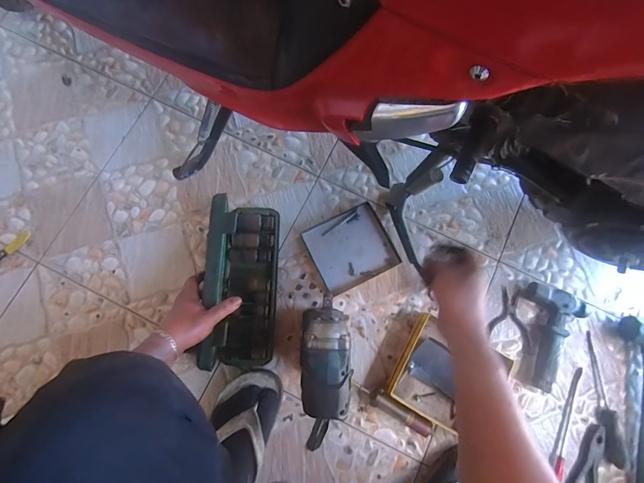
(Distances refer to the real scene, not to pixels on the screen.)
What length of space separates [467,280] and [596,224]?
0.534 feet

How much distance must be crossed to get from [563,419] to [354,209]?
0.551 metres

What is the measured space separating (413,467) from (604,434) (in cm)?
35.6

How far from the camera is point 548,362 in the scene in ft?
2.100

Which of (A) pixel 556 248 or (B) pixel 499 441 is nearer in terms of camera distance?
(B) pixel 499 441

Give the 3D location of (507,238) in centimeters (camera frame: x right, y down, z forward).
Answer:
(37.9, -0.7, 71.5)

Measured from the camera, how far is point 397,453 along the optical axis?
62.5 centimetres

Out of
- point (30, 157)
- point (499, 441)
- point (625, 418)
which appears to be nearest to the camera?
point (499, 441)

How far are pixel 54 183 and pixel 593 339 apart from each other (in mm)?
1120

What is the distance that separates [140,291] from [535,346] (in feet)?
2.494

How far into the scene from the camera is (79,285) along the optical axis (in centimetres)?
67.0

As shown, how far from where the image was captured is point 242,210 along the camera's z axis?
68.6cm

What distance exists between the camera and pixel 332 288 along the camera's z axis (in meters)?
0.678

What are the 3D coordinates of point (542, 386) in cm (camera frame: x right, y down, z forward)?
(40.0, 26.3, 63.4)

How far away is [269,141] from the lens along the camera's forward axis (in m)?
0.749

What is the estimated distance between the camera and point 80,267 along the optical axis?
2.220 ft

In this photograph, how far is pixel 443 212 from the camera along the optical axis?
2.359 ft

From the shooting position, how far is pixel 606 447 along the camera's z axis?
0.630 meters

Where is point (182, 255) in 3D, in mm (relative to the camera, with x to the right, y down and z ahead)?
(-276, 28, 691)

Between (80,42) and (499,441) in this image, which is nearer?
(499,441)

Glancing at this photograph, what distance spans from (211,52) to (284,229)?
0.355 metres

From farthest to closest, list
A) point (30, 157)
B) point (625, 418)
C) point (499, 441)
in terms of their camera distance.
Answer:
point (30, 157), point (625, 418), point (499, 441)

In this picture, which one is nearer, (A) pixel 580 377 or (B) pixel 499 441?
(B) pixel 499 441
